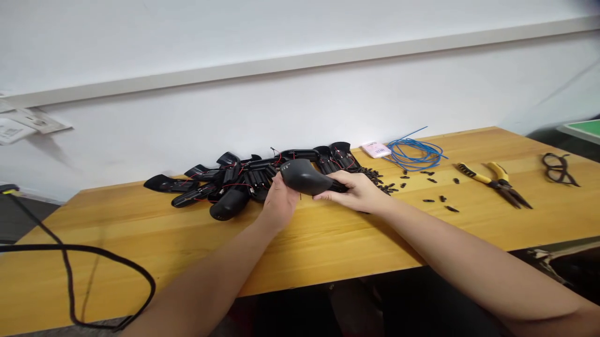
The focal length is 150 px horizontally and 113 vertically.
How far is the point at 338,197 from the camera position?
0.247m

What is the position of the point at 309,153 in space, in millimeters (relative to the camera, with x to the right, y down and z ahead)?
(29, -61, 428)

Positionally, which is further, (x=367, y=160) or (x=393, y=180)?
(x=367, y=160)

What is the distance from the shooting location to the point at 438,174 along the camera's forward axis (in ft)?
1.275

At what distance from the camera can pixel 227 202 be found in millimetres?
325

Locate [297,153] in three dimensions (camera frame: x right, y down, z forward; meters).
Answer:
(-0.007, -0.063, 0.441)

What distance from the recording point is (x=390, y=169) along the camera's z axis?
1.356ft

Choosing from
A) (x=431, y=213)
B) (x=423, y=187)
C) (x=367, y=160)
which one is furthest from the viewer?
(x=367, y=160)

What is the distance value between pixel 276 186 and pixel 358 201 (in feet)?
0.445

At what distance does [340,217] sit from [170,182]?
0.521 m

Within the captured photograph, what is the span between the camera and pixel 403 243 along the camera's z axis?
0.894 feet

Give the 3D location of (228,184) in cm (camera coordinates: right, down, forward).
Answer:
(-17.7, 5.1, 37.1)

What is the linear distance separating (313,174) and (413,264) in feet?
0.852

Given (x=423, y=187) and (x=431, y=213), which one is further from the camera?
(x=423, y=187)

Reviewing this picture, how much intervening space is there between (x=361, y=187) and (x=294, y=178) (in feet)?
0.353

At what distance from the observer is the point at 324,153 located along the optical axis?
1.462 ft

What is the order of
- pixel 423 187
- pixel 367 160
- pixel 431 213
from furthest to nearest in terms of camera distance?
pixel 367 160 → pixel 423 187 → pixel 431 213

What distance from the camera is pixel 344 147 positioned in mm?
464

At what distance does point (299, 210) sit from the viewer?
35.0cm

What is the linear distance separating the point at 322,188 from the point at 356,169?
0.204m

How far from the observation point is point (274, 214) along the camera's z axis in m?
0.230

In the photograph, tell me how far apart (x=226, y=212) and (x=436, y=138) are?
679 mm
